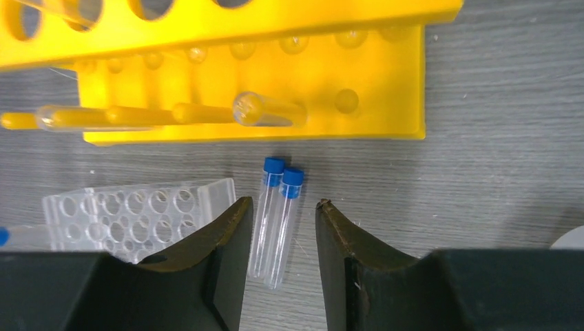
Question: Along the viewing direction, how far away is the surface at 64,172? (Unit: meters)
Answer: approximately 0.248 meters

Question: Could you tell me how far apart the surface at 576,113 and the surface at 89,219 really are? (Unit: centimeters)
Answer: approximately 30.6 centimeters

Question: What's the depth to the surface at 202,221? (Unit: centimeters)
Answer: approximately 17.8 centimeters

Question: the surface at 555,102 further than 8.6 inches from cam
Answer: no

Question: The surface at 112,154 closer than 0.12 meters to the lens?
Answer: no

